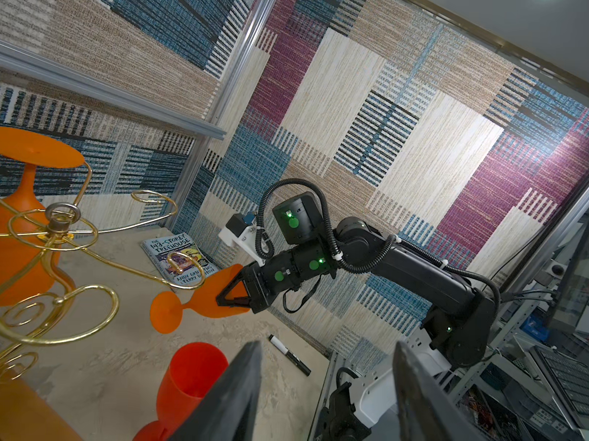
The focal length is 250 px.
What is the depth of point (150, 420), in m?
0.413
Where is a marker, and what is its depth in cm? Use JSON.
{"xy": [279, 345], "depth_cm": 68.8}
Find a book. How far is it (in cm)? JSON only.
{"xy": [159, 247], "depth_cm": 72.7}
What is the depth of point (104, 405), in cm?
39.4
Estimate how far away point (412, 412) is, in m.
0.078
